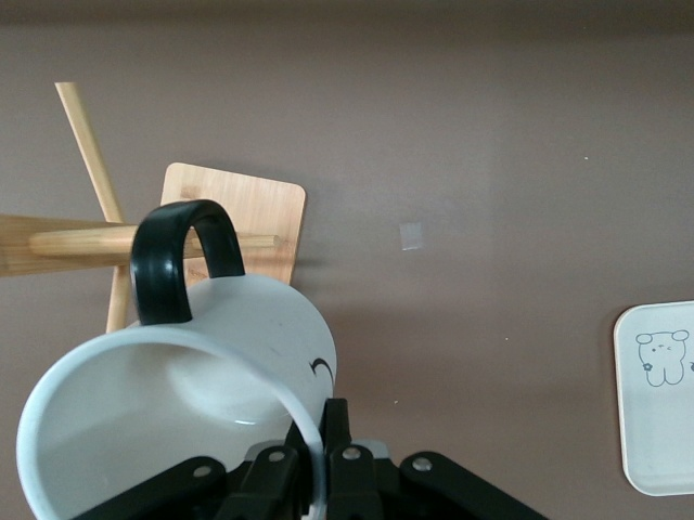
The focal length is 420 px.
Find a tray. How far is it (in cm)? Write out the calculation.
Position in the image: (654, 335)
Endpoints: (653, 304), (653, 494)
Apparent span = 494 - 304 = 190 px
Actual span: about 22.0 cm
Depth = focal length * actual span / apparent span = 420 * 22.0 / 190 = 48.6 cm
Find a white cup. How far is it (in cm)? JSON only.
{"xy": [220, 354], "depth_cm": 11.5}
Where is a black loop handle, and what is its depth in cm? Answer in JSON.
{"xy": [159, 237], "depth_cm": 11.9}
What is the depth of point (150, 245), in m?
0.118
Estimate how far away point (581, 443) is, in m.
0.487
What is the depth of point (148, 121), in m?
0.485
